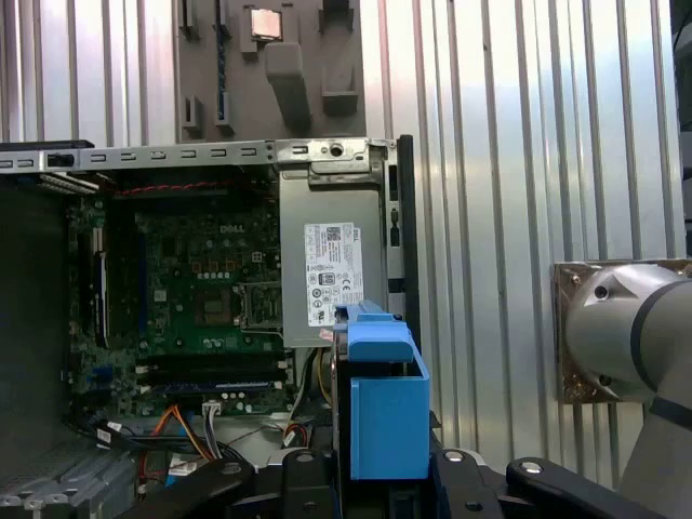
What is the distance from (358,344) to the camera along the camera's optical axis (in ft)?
0.38

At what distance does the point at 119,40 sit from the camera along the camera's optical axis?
1.613ft

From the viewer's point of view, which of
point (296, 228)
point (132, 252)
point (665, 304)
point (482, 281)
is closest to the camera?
point (296, 228)

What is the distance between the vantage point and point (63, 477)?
1.181ft

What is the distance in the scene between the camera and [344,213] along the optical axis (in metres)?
0.33

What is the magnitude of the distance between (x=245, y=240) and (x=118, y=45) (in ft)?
0.91

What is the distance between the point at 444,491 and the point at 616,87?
56.3cm

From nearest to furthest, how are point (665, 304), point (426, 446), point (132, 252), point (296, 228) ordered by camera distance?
1. point (426, 446)
2. point (296, 228)
3. point (665, 304)
4. point (132, 252)

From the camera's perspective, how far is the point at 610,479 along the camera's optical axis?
0.48 meters

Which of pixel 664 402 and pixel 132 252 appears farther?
pixel 132 252

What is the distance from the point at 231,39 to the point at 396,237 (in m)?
0.33

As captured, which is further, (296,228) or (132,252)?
(132,252)

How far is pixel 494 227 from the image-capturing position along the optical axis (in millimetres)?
491

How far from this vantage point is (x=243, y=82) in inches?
19.01

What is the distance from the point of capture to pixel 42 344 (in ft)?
1.38

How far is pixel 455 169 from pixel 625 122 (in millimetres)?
209

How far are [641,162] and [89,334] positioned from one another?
0.65 m

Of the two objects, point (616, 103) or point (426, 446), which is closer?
point (426, 446)

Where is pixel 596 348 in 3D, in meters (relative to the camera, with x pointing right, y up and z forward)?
(0.259, -0.086, 0.436)

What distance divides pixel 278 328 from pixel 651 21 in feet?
1.84

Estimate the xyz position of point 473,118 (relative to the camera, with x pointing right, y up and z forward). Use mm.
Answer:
(150, 169, 494)

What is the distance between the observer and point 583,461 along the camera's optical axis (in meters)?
0.48

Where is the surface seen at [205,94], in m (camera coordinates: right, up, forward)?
(-0.155, 0.192, 0.482)
